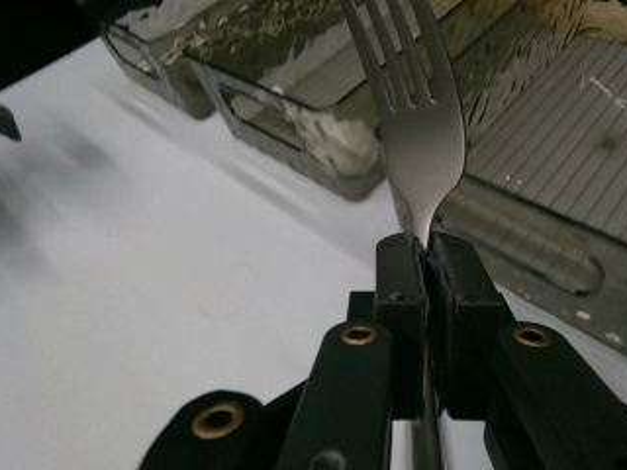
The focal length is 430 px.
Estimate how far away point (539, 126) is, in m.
0.291
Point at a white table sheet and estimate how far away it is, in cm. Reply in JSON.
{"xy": [165, 261], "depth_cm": 28.6}
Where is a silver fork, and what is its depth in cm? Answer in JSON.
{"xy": [420, 108], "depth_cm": 11.9}
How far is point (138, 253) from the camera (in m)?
0.296
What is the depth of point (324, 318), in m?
0.237
